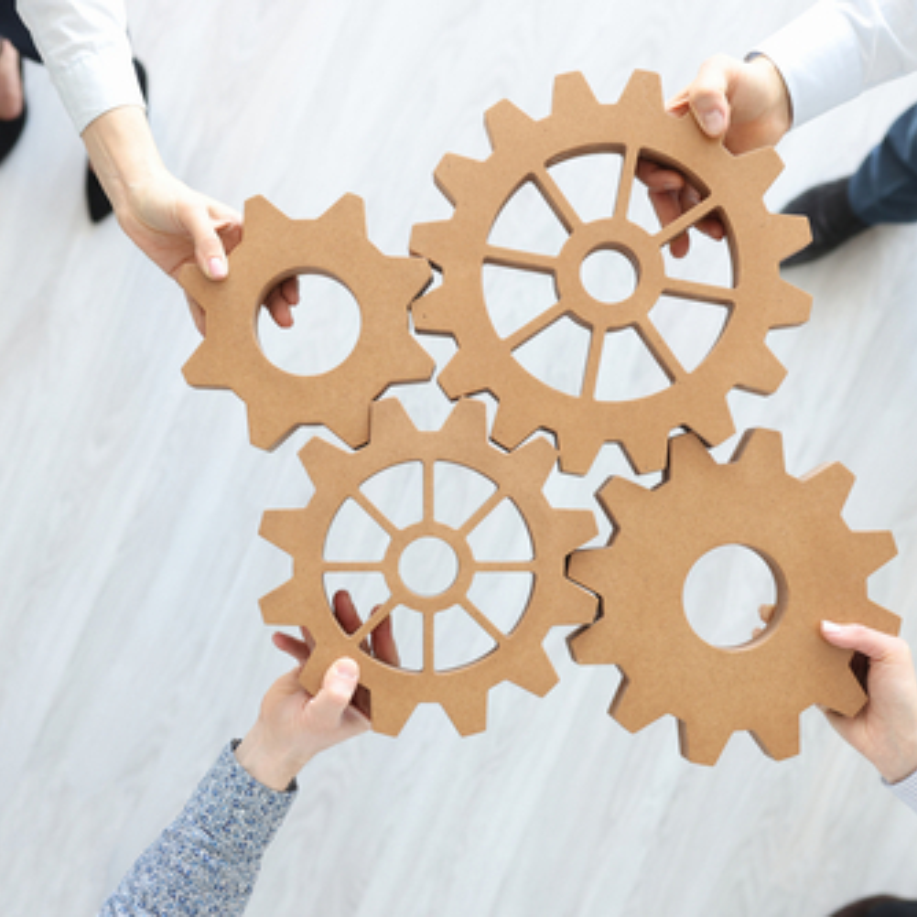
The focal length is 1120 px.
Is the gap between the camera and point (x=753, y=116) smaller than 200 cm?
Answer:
Yes.
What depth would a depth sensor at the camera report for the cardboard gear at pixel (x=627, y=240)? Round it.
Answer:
87 cm.
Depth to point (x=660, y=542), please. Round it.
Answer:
87 cm.
